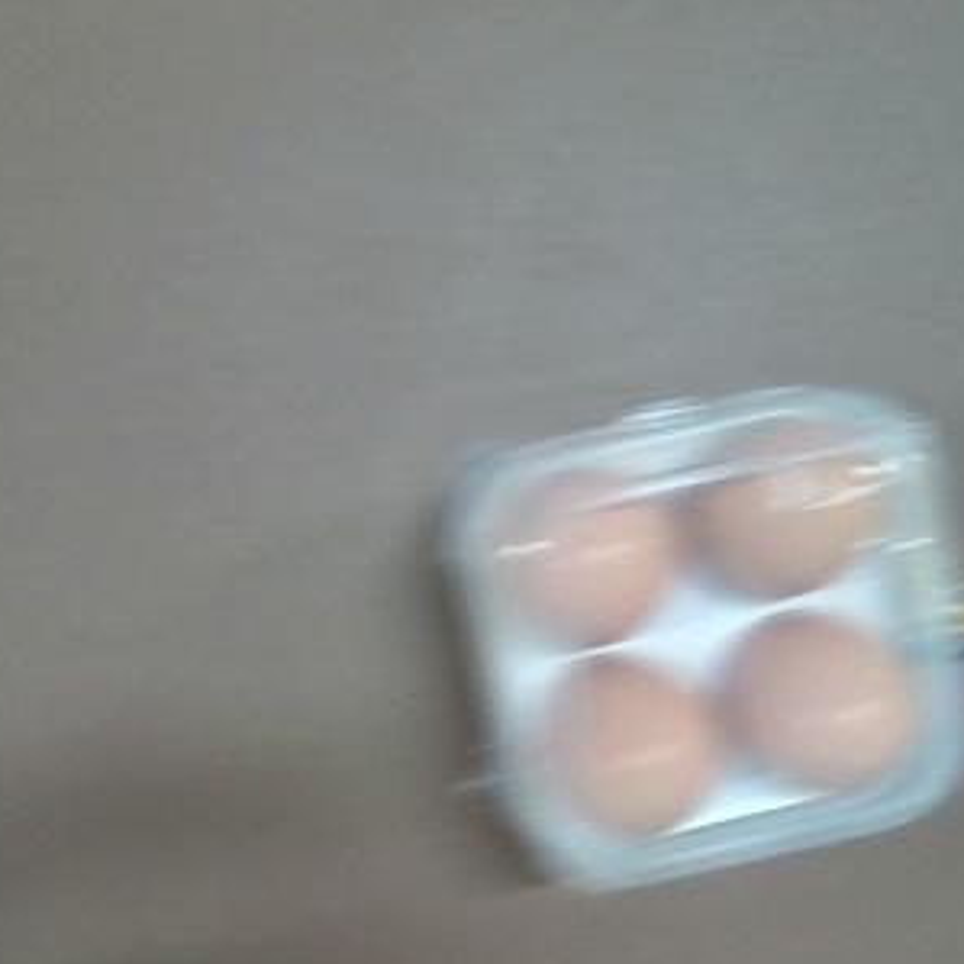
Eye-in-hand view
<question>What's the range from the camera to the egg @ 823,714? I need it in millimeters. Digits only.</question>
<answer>269</answer>
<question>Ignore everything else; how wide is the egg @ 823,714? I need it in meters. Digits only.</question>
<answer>0.04</answer>
